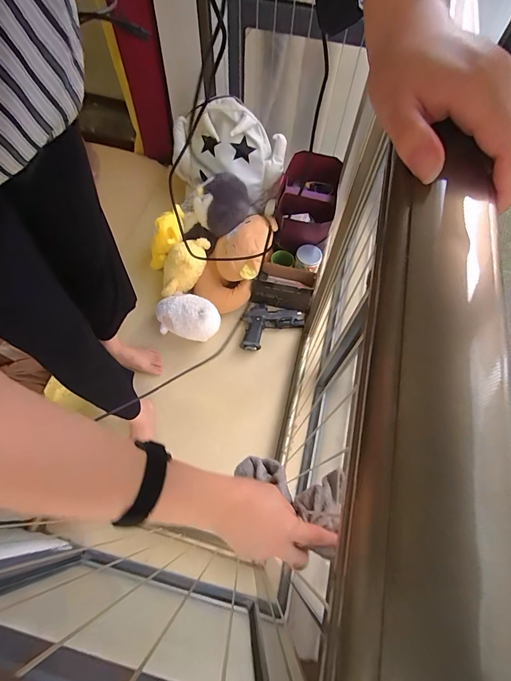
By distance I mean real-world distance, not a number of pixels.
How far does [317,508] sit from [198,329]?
2.450ft

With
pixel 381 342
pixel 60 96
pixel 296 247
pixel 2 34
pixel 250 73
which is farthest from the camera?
pixel 250 73

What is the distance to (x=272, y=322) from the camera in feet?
3.81

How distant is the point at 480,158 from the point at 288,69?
5.833 feet

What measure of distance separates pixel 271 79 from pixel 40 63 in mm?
1676

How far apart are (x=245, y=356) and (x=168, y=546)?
0.57 metres

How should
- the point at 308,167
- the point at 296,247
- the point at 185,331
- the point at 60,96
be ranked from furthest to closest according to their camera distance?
the point at 308,167
the point at 296,247
the point at 185,331
the point at 60,96

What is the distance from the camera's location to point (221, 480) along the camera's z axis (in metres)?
0.34

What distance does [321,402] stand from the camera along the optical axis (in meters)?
1.06

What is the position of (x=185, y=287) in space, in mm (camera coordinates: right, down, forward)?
(-232, -176, 1121)

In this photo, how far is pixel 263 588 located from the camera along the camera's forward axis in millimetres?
838

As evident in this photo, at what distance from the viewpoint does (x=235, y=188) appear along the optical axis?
1.09m

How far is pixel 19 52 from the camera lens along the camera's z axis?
0.26 metres

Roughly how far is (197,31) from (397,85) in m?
1.16

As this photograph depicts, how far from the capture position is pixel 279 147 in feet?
3.83

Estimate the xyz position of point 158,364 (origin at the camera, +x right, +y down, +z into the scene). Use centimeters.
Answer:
(-30.4, 7.5, 106.6)

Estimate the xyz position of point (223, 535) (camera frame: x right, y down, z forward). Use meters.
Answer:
(-0.031, 0.189, 0.329)

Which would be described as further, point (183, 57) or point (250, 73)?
point (250, 73)

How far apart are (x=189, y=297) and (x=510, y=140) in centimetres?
96.8

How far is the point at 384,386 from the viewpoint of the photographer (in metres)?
0.14

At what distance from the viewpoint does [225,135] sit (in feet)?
3.65

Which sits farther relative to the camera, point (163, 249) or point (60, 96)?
point (163, 249)

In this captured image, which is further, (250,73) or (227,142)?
(250,73)
